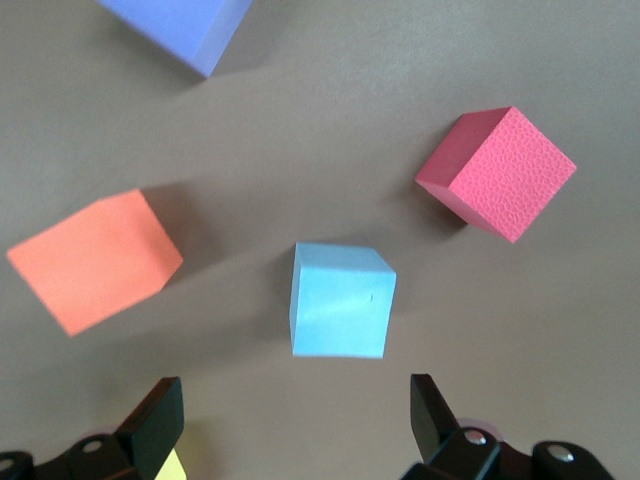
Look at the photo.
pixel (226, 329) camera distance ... 30.3 centimetres.
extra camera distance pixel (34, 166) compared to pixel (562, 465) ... 16.7 centimetres.
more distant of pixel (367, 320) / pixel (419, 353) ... Pixel (419, 353).
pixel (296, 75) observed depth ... 26.2 centimetres.
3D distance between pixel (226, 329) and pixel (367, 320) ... 11.8 centimetres.
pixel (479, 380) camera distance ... 34.2 centimetres.
